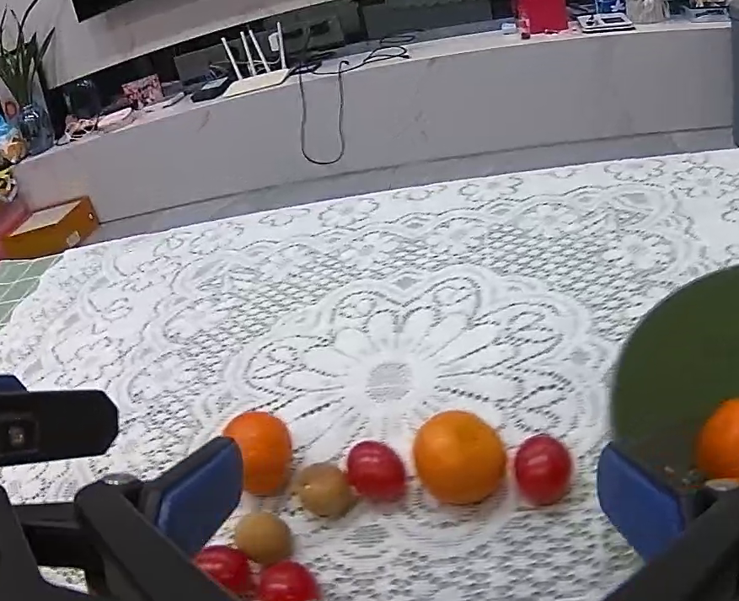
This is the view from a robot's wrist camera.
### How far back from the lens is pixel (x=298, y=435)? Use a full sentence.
The z-distance from the camera to pixel (x=298, y=435) is 0.36 m.

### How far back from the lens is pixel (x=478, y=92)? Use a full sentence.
The z-distance from the camera to pixel (x=478, y=92) is 1.67 m.

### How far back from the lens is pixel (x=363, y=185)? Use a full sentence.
The z-distance from the camera to pixel (x=363, y=185) is 1.78 m.

